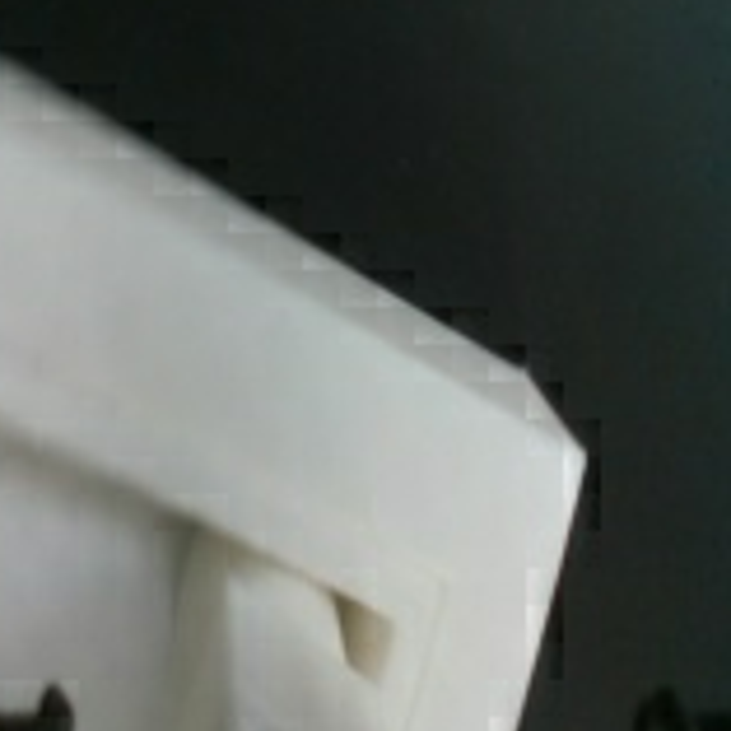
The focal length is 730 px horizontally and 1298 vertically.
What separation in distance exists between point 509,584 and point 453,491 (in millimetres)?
16

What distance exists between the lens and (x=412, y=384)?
128 mm

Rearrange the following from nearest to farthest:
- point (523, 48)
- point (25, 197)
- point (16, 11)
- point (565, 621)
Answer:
point (25, 197) < point (16, 11) < point (523, 48) < point (565, 621)

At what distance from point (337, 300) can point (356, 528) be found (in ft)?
0.08

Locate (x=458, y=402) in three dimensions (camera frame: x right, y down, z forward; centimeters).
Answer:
(1.6, 0.4, 13.1)

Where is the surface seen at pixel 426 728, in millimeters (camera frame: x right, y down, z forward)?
(11, 39, 140)

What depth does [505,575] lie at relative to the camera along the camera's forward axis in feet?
0.45

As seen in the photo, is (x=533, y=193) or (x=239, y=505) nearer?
(x=239, y=505)

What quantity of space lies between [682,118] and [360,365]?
0.08 metres

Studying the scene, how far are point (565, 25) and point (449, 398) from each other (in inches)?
2.14

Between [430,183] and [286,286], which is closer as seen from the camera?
[286,286]

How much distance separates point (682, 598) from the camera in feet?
0.60

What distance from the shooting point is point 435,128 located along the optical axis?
0.15 metres

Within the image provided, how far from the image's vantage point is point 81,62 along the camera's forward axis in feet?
0.44

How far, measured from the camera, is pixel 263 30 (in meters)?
0.14

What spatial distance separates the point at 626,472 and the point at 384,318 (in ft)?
0.23

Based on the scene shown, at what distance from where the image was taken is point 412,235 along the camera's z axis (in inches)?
6.07

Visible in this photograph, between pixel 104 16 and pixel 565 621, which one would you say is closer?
pixel 104 16

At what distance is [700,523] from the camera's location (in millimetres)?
179

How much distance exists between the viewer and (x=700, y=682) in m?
0.19

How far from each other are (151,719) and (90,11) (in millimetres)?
84

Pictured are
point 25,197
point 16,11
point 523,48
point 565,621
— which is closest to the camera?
point 25,197

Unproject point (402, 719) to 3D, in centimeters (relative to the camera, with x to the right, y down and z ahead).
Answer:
(0.7, 3.7, 13.9)
